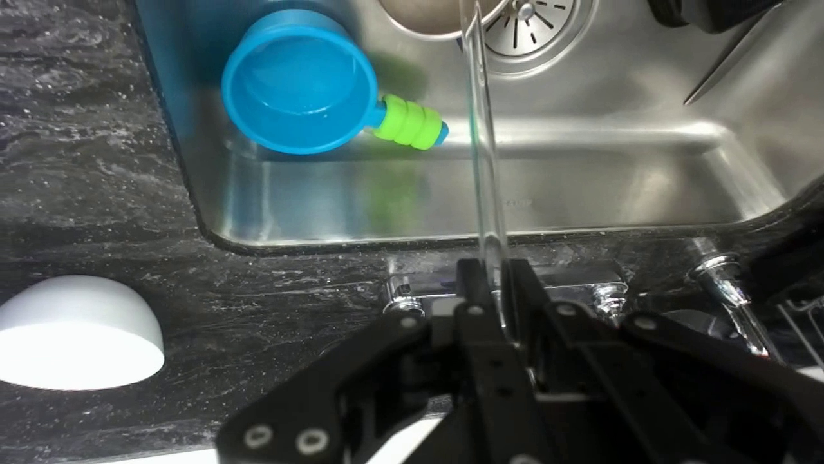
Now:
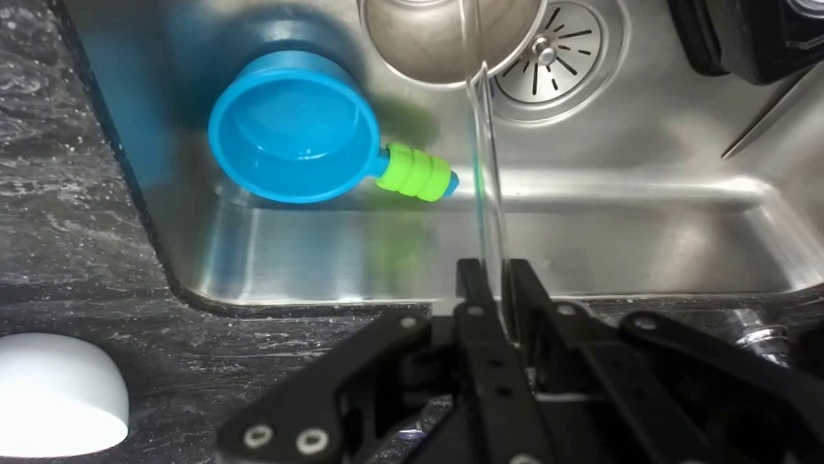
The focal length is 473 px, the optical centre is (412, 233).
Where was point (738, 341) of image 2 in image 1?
[697, 270]
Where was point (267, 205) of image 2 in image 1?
[274, 158]
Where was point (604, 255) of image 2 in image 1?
[580, 195]
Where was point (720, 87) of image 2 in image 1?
[682, 37]
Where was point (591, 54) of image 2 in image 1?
[565, 8]
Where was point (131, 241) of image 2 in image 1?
[168, 183]
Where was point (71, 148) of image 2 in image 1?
[123, 96]
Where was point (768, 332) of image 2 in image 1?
[723, 259]
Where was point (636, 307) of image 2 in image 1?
[608, 238]
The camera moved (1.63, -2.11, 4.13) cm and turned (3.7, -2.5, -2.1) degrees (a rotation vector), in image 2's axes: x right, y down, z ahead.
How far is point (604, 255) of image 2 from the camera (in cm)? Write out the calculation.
Same point in image 1: (580, 195)
Lens distortion: small
Corrected for the turn = (580, 195) rotated by (-3.7, 2.5, 2.1) degrees = (604, 232)
Disparity in y = 232 - 255 = -23 px
Pixels from centre = 232 - 233 = -1 px
Depth = (focal length * move down - pixels from centre * move ahead) / disparity = (473 * (-2.11) - (-1) * 4.13) / (-23) = (-998.03 - (-4.13)) / (-23) = -993.9 / (-23) = 43.2 cm
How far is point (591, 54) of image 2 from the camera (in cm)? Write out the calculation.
Same point in image 1: (565, 8)
Lens distortion: small
Corrected for the turn = (565, 8) rotated by (-3.7, 2.5, 2.1) degrees = (591, 47)
Disparity in y = 47 - 54 = -7 px, too small to triangulate
Depth by eye ~ 35.8 cm
